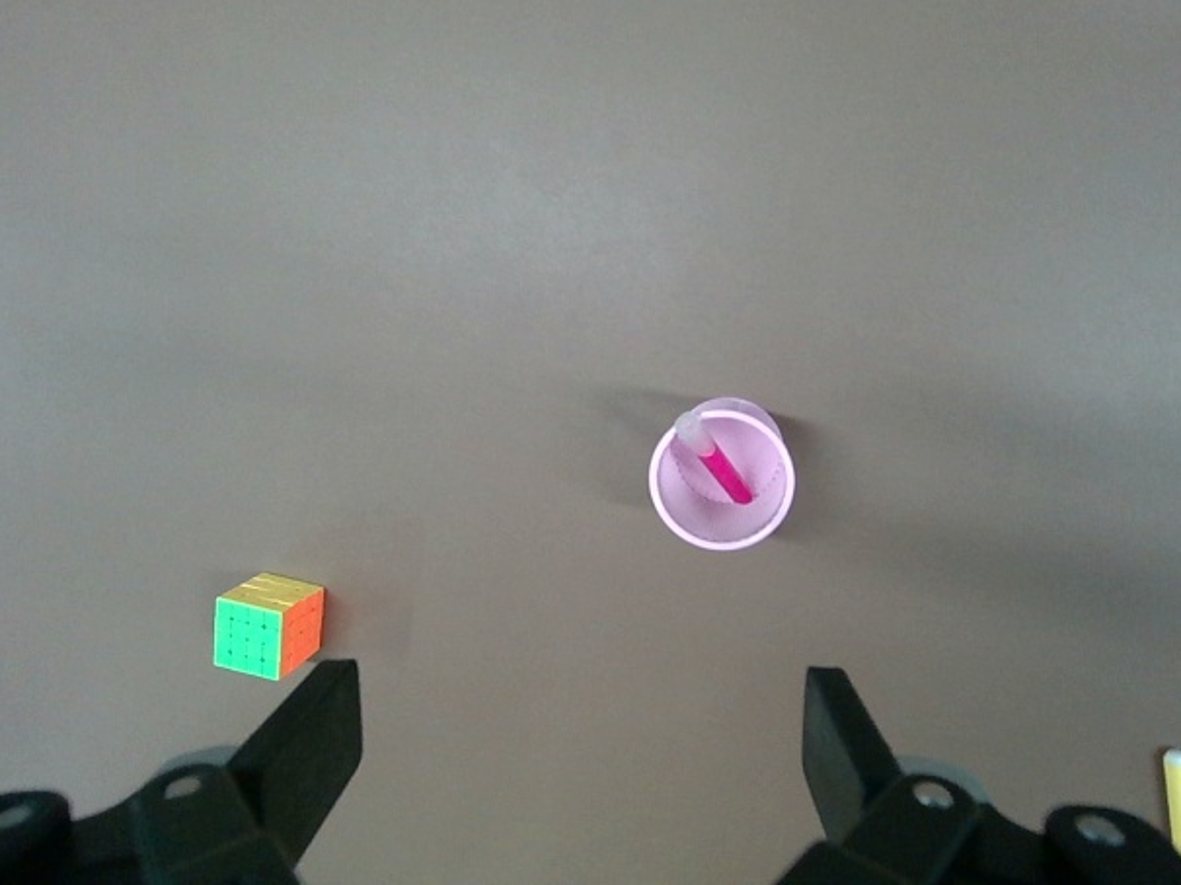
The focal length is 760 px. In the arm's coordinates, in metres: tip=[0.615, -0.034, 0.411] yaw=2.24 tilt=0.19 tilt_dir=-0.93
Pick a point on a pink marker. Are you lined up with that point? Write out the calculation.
Pink marker: at (720, 470)
Spot straight below the gripper: (715, 475)
Error right in the image ≈ 0.004 m
Error up in the image ≈ 0.003 m
Image right, in the arm's axes = (cos(yaw), sin(yaw)) = (cos(2.24), sin(2.24)) = (-0.620, 0.784)
Image up, in the arm's axes = (-sin(yaw), cos(yaw)) = (-0.784, -0.620)
Move = error right * image right + error up * image up = 0.004 * (-0.620, 0.784) + 0.003 * (-0.784, -0.620) = (-0.005, 0.001) m
Goal = tip + move = (0.615, -0.034) + (-0.005, 0.001) = (0.610, -0.033) m
Length of the move = sqrt((-0.005)^2 + 0.001^2) = 0.005 m
Lined up (within 0.02 m)? 0.005 < 0.02, so yes
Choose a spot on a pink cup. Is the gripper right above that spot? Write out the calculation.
Pink cup: at (663, 498)
Spot straight below the gripper: (715, 475)
Error right in the image ≈ -0.032 m
Error up in the image ≈ -0.013 m
Image right, in the arm's axes = (cos(yaw), sin(yaw)) = (cos(2.24), sin(2.24)) = (-0.620, 0.784)
Image up, in the arm's axes = (-sin(yaw), cos(yaw)) = (-0.784, -0.620)
Move = error right * image right + error up * image up = -0.032 * (-0.620, 0.784) + (-0.013) * (-0.784, -0.620) = (0.030, -0.017) m
Goal = tip + move = (0.615, -0.034) + (0.030, -0.017) = (0.645, -0.051) m
Length of the move = sqrt(0.030^2 + (-0.017)^2) = 0.034 m
Lined up (within 0.02 m)? 0.034 >= 0.02, so no
